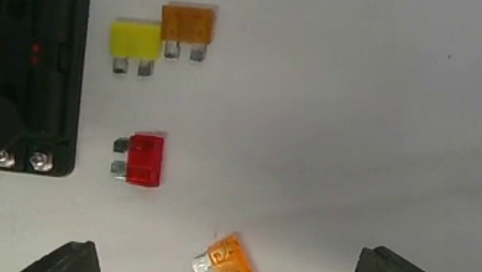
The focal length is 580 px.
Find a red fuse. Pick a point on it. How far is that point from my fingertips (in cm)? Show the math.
Where the fingertips would meet: pixel (215, 257), depth ≈ 14.9 cm
Red fuse: pixel (140, 170), depth ≈ 21.2 cm
Ahead = object depth - fingertip depth = 21.2 - 14.9 = 6.3 cm
Right of the fingertips ≈ -3.0 cm
Down from the fingertips ≈ -2.4 cm
Total distance = √(ahead² + right² + down²) = √(6.3² + (-3.0)² + (-2.4)²) = 7.4 cm
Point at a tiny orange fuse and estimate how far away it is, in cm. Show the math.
Location: (186, 24)
Opposite edges: (162, 31), (212, 34)
Size in pixels = √((212 - 162)² + (34 - 31)²) = 50 px
Real size ≈ 1.8 cm
Distance from the camera = focal length × real size / size in pixels = 580 × 1.8 / 50 = 20.9 cm
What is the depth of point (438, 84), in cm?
19.9
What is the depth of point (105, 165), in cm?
21.6
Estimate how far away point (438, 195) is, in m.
0.20
